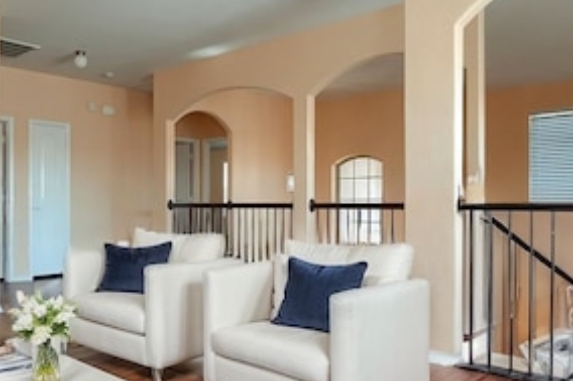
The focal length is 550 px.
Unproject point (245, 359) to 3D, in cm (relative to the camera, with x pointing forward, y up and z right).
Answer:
(259, -80, -21)

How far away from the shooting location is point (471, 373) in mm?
3547

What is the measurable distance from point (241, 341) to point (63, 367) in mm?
833

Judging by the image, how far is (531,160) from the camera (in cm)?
803

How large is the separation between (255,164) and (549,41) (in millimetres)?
3741

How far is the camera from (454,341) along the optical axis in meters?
3.69

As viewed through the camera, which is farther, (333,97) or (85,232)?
(333,97)

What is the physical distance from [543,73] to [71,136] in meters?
5.86

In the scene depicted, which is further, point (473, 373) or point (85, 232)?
point (85, 232)

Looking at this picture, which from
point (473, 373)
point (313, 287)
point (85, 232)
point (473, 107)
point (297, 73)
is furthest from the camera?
point (85, 232)

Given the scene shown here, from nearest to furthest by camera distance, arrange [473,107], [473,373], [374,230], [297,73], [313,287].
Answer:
[313,287] < [473,373] < [473,107] < [297,73] < [374,230]

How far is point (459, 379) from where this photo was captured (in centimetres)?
341

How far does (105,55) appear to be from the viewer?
598 cm

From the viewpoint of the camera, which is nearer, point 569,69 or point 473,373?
point 473,373

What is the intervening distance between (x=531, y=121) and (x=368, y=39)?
3736 mm

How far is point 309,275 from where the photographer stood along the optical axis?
2.82 meters

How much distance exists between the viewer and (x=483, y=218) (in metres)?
3.97

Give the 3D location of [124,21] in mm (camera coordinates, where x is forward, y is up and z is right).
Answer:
(4921, 1559, -1517)

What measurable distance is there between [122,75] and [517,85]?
5134 mm

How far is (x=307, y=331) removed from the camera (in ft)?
8.83

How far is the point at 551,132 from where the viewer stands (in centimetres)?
789

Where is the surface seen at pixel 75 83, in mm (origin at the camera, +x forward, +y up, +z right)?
(7056, 1447, -2863)

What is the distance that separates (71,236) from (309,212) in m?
3.54
